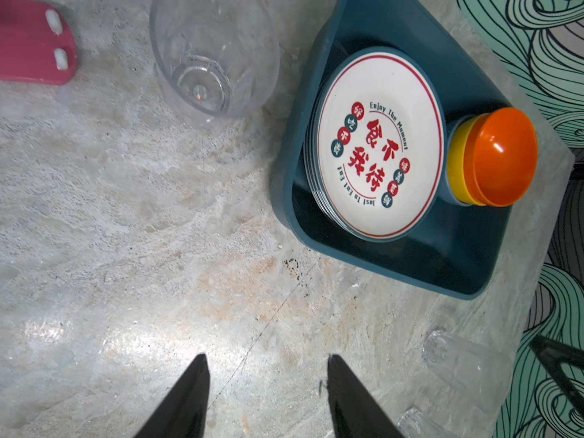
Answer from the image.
the yellow bowl @ (456, 152) relative offset (hand frame)	Right: 24 cm, up: 3 cm and forward: 25 cm.
left or right from the gripper to the orange bowl @ (502, 142)	Right.
the orange bowl @ (502, 142) height off gripper centerline, wrist view	Up: 3 cm.
the orange bowl @ (502, 142) along-axis distance ahead of gripper	27 cm.
